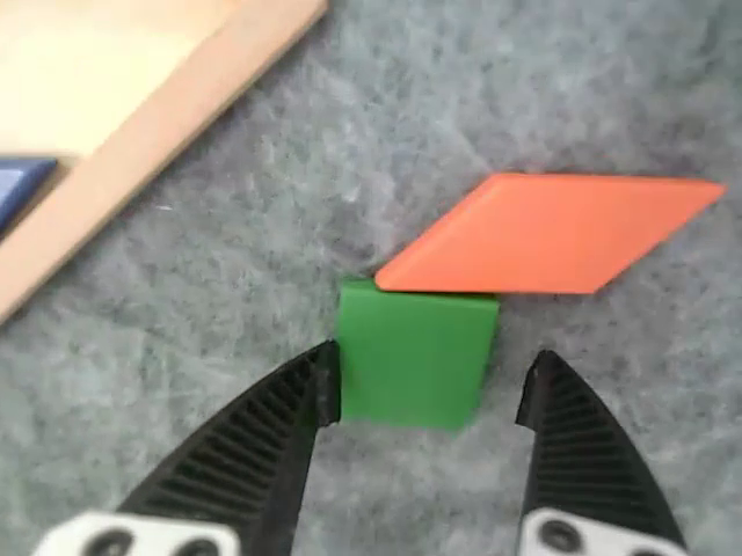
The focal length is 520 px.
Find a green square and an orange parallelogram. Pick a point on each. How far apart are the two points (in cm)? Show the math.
Green square: at (413, 348), depth ≈ 11.7 cm
Orange parallelogram: at (552, 232), depth ≈ 11.2 cm
Offset across the image ≈ 3.9 cm
Depth offset = 11.7 − 11.2 = 0.5 cm
Straight-line distance = √(offset across the image² + depth offset²) = √(3.9² + 0.5²) = 3.9 cm
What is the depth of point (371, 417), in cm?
12.1
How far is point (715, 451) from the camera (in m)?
0.145
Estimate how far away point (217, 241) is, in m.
0.117
